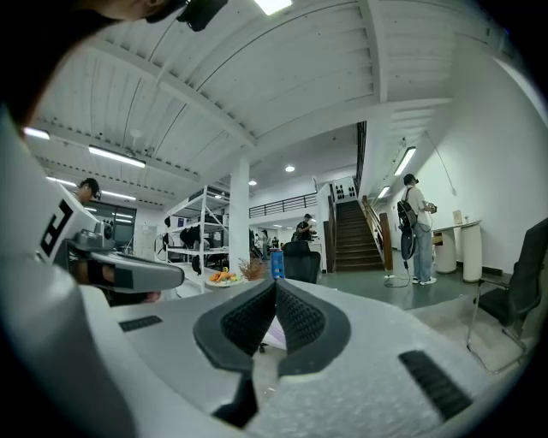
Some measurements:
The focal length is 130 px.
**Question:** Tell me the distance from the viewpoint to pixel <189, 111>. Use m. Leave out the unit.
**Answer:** 1.33

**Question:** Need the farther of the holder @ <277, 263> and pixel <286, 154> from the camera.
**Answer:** pixel <286, 154>

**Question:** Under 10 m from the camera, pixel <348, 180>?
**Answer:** yes

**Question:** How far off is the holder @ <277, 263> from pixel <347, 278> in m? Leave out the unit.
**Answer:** 2.16

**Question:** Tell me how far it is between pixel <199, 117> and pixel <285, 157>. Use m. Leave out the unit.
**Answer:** 6.17

